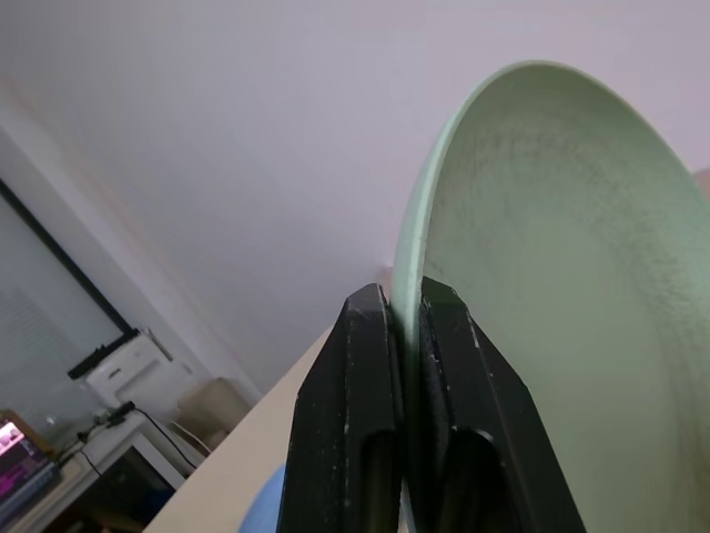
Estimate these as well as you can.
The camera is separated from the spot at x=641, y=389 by 6.6 inches.
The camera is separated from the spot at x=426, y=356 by 2.8 inches.
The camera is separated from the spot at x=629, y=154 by 7.0 inches.
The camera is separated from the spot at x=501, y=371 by 2.6 inches.
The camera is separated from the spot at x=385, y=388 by 2.5 inches.
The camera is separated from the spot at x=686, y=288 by 7.3 inches.
